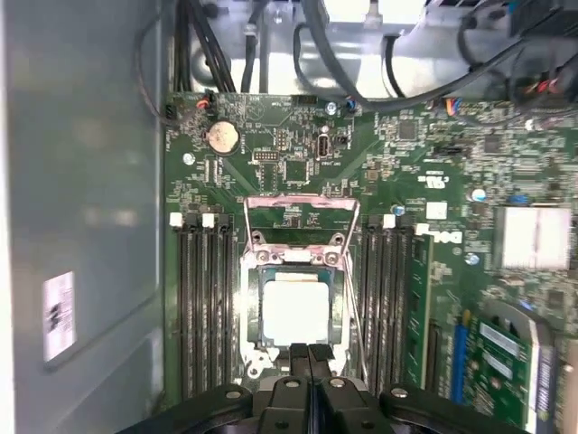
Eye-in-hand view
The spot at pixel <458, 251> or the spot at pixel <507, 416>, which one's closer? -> The spot at pixel <507, 416>, it seems.
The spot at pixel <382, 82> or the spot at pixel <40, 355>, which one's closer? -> The spot at pixel <40, 355>, it seems.
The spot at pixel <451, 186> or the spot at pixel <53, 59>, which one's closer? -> The spot at pixel <53, 59>, it seems.
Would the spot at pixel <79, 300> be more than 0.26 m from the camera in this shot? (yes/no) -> No
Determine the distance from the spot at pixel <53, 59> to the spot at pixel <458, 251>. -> Close to 0.249 m.
